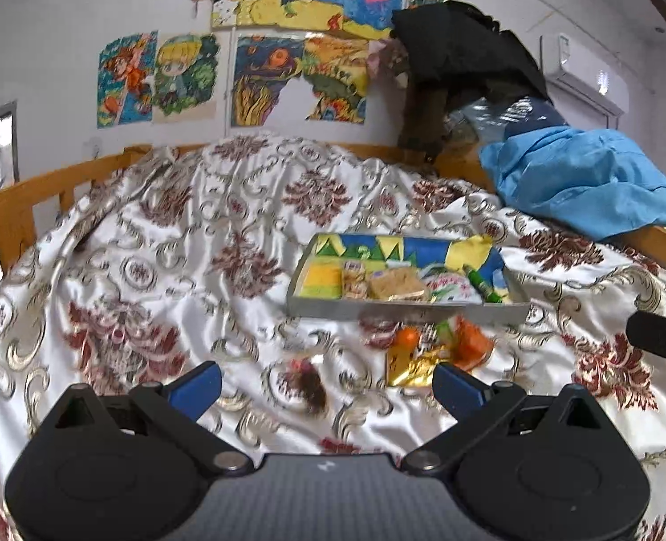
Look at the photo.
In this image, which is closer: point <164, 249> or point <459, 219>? point <164, 249>
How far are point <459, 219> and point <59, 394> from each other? 0.843 meters
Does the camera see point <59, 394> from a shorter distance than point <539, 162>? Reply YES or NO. YES
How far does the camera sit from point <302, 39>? 1.032 meters
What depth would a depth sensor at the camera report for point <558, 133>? 0.648 meters
